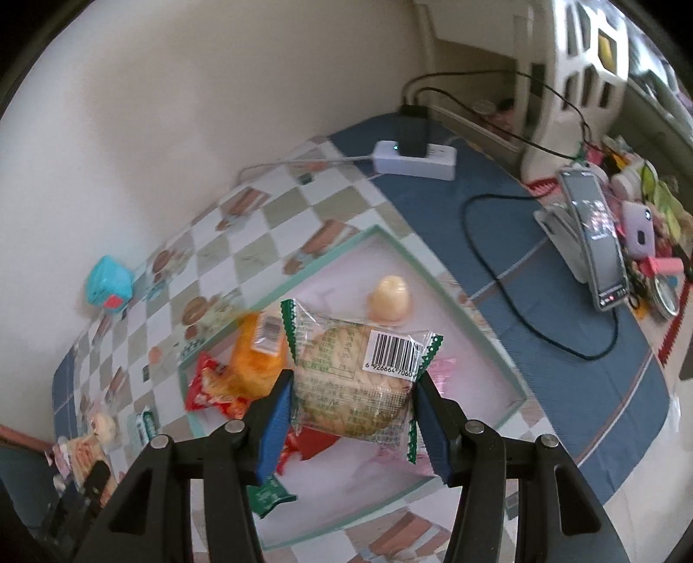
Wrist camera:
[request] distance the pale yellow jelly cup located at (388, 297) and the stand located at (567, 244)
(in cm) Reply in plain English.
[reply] The pale yellow jelly cup located at (388, 297) and the stand located at (567, 244) sit about 24.3 centimetres from each other.
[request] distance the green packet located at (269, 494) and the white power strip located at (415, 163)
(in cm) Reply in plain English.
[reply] The green packet located at (269, 494) and the white power strip located at (415, 163) sit about 42.2 centimetres from each other.
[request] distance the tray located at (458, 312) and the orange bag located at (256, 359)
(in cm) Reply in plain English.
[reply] The tray located at (458, 312) and the orange bag located at (256, 359) sit about 18.5 centimetres from each other.
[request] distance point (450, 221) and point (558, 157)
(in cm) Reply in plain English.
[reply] Point (450, 221) and point (558, 157) sit about 23.5 centimetres from each other.
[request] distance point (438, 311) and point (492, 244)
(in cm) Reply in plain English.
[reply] Point (438, 311) and point (492, 244) sit about 11.0 centimetres from each other.
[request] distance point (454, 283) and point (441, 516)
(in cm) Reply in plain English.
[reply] Point (454, 283) and point (441, 516) sit about 23.3 centimetres from each other.
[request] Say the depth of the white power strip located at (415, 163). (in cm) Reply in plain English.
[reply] In this image, the depth of the white power strip located at (415, 163) is roughly 32.0 centimetres.
